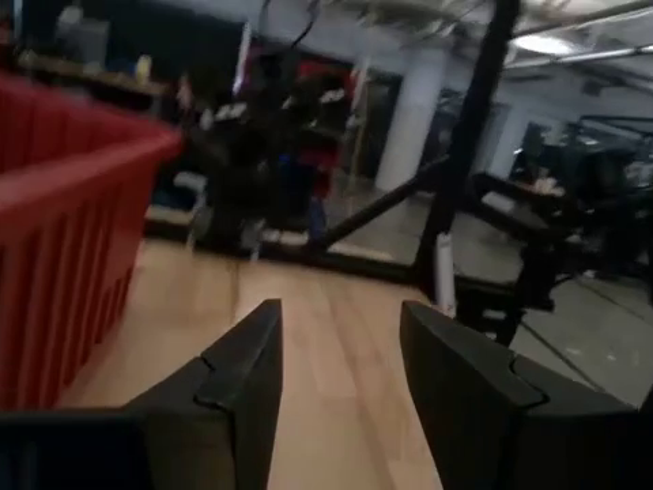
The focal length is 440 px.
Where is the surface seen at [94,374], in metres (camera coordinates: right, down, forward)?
(-0.201, 0.113, 0.368)

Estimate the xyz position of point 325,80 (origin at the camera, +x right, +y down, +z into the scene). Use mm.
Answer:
(-2, -223, 602)

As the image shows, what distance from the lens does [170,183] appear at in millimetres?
1899

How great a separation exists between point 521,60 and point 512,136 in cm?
93.3

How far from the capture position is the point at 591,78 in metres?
5.590

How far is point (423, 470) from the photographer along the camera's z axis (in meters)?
0.369

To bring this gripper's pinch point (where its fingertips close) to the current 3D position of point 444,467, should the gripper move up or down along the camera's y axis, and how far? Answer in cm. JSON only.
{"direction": "down", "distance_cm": 2.2}

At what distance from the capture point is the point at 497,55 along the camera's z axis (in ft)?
2.359

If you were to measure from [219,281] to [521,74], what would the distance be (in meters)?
6.060

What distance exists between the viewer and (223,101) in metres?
0.554

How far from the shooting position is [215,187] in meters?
0.712

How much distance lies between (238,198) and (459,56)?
585.0 cm

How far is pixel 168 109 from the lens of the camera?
15.248 ft

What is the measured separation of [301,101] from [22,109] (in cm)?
31.2

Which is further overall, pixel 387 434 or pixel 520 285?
pixel 520 285

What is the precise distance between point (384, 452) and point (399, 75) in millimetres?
5873

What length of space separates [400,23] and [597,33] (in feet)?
7.622

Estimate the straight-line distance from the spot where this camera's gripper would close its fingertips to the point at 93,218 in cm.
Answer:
23.4

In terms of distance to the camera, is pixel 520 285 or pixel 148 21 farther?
pixel 148 21

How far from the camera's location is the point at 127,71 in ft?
15.389

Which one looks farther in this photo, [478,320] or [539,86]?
[539,86]

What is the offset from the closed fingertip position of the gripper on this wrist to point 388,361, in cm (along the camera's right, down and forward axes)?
(6.9, 11.9, 42.1)

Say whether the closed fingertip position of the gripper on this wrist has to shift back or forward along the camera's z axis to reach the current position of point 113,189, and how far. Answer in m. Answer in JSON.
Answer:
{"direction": "forward", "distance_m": 0.195}

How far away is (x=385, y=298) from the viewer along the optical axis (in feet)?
2.373

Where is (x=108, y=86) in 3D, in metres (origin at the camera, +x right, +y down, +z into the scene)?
(-2.319, -1.681, 4.543)

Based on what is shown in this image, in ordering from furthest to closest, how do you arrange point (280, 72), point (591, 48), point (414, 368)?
point (591, 48), point (280, 72), point (414, 368)

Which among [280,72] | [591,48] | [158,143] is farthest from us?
[591,48]
